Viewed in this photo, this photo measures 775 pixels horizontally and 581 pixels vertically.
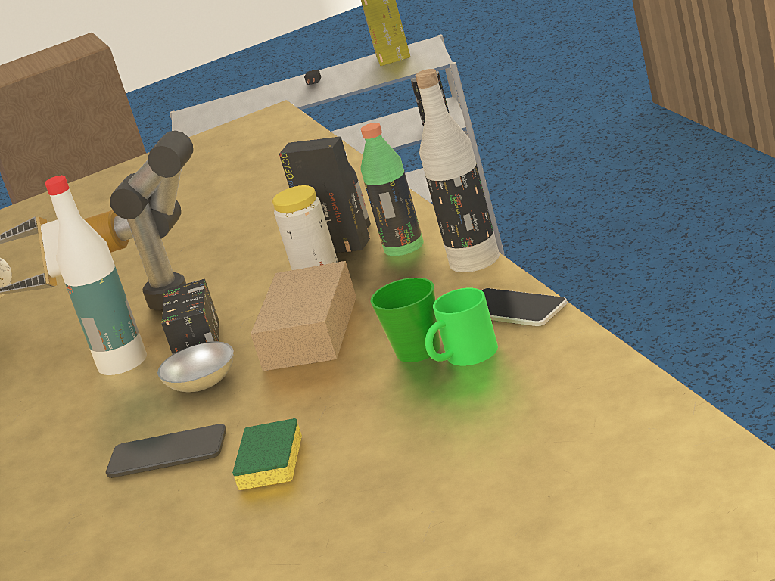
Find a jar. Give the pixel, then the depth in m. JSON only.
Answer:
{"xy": [303, 228], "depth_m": 2.610}

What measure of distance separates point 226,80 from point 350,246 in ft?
13.614

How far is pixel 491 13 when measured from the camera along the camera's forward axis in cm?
665.9

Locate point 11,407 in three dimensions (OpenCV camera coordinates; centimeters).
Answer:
(-54.9, 17.1, 254.8)

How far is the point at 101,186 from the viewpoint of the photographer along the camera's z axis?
329.7cm

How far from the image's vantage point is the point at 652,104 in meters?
5.427

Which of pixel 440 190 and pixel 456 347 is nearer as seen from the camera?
pixel 456 347

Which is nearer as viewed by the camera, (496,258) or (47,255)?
(496,258)

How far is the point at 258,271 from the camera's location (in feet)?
9.034

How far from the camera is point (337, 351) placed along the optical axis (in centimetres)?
242.6

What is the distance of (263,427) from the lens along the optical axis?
2239 mm

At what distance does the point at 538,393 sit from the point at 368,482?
0.251m

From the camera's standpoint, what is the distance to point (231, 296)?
2.698 m

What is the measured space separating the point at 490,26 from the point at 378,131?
4010 millimetres

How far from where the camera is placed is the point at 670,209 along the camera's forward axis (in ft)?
15.506

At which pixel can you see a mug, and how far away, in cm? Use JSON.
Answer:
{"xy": [462, 327], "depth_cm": 228.1}

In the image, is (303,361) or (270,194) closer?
(303,361)

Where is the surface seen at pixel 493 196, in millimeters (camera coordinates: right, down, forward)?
(310, -276, 5112)

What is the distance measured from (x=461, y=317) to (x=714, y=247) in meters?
2.314
